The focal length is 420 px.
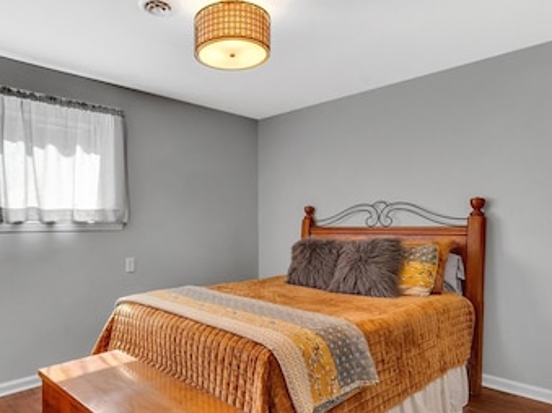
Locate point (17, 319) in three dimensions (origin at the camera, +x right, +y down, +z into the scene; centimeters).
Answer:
(-177, 77, 264)

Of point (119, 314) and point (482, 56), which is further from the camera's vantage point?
point (482, 56)

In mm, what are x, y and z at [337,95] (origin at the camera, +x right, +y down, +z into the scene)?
(502, -957, 3821)

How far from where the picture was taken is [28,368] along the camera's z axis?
2.67m

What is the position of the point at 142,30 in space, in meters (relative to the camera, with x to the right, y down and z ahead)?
(-0.78, -1.00, 2.38)

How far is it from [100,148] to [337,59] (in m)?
1.84

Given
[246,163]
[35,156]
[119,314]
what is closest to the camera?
[119,314]

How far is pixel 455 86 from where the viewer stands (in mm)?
3292

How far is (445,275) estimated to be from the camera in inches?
121

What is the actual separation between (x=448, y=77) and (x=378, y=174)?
86cm

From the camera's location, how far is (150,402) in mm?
1592

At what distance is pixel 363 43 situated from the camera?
277cm

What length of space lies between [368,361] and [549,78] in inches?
87.9

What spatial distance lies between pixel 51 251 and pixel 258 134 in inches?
97.5

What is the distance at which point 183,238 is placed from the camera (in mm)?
3755

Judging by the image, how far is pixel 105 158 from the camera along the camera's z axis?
3132mm

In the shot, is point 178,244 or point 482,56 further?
point 178,244

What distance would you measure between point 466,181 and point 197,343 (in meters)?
2.35

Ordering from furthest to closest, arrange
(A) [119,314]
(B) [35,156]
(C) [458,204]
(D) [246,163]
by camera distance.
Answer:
(D) [246,163]
(C) [458,204]
(B) [35,156]
(A) [119,314]

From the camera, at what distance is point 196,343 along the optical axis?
5.82 ft

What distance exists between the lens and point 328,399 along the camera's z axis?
163 cm

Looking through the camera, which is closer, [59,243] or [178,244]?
[59,243]

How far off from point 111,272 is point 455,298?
247 cm
